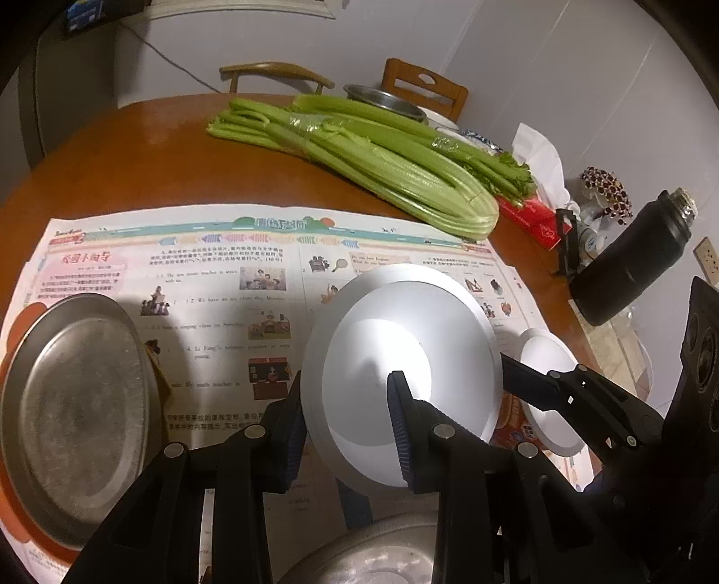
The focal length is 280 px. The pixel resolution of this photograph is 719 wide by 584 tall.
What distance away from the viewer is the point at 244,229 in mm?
217

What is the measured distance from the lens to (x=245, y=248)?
8.13 inches

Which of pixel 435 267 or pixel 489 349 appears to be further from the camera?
pixel 435 267

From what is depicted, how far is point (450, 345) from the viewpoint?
15.5 centimetres

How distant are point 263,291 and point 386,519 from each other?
0.164 m

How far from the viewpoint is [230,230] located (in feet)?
0.696

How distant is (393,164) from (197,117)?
1.113 feet

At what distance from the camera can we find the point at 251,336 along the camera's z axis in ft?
0.561

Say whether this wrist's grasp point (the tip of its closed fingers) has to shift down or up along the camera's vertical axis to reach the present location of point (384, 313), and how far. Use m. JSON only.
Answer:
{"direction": "up", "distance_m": 0.031}

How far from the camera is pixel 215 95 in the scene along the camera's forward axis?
0.391m

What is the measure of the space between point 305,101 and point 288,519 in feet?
1.757

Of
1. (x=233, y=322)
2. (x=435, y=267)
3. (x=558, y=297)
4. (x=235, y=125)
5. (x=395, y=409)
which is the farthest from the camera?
(x=558, y=297)

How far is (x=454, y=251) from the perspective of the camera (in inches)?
11.52

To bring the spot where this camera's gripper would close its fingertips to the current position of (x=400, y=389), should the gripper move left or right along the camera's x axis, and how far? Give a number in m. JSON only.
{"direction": "right", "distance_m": 0.019}

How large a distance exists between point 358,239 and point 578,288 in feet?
1.271

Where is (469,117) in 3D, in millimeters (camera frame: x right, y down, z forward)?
(516, -855, 952)

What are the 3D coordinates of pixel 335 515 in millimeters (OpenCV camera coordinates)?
(-11, 118, 125)

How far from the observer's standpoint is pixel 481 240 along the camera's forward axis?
0.338m

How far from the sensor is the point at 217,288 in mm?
181

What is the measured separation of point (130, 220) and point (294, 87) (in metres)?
1.149

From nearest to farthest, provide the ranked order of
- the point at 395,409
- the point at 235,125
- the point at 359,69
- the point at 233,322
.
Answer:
the point at 395,409
the point at 233,322
the point at 235,125
the point at 359,69

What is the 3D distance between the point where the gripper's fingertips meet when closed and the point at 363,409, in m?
0.025

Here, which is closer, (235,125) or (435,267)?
(435,267)

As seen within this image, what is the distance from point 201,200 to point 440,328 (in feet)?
0.781

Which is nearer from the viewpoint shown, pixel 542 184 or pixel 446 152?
pixel 446 152

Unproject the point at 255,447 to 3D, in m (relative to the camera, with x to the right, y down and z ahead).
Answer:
(-0.029, 0.041, 0.070)

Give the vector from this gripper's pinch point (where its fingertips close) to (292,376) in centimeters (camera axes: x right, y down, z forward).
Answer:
(-3.8, 0.8, 3.5)
